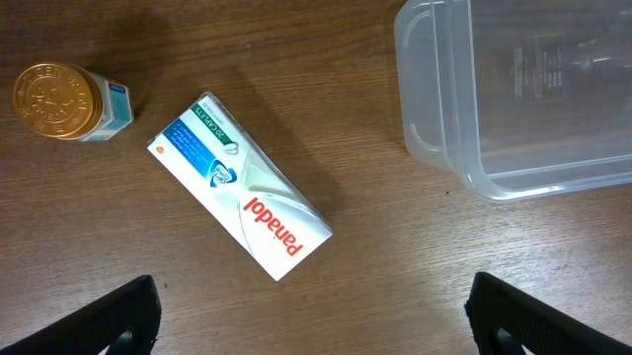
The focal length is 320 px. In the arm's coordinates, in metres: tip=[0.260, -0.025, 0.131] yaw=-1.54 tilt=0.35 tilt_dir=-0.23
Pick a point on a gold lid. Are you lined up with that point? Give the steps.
Gold lid: pixel (57, 102)
Going straight down, the gripper lands at: (299, 209)
Gap right in the image ≈ -0.126 m
Gap up in the image ≈ 0.063 m
Image right, in the arm's axes = (cos(yaw), sin(yaw)) = (cos(-1.54), sin(-1.54)) = (0.031, -1.000)
Image up, in the arm's axes = (-sin(yaw), cos(yaw)) = (1.000, 0.031)
Move = gap right * image right + gap up * image up = -0.126 * (0.031, -1.000) + 0.063 * (1.000, 0.031) = (0.059, 0.128) m
New position = tip + move = (0.260, -0.025) + (0.059, 0.128) = (0.319, 0.103) m
Length of the move = sqrt(0.059^2 + 0.128^2) = 0.141 m
Lined up (within 0.02 m)? 0.141 >= 0.02, so no
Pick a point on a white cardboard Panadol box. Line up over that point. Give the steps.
White cardboard Panadol box: pixel (209, 153)
Going straight down, the gripper lands at: (299, 209)
Gap right in the image ≈ -0.055 m
Gap up in the image ≈ 0.036 m
Image right, in the arm's axes = (cos(yaw), sin(yaw)) = (cos(-1.54), sin(-1.54)) = (0.031, -1.000)
Image up, in the arm's axes = (-sin(yaw), cos(yaw)) = (1.000, 0.031)
Move = gap right * image right + gap up * image up = -0.055 * (0.031, -1.000) + 0.036 * (1.000, 0.031) = (0.034, 0.056) m
New position = tip + move = (0.260, -0.025) + (0.034, 0.056) = (0.294, 0.031) m
Length of the move = sqrt(0.034^2 + 0.056^2) = 0.066 m
Already lined up (within 0.02 m)? 0.066 >= 0.02, so no
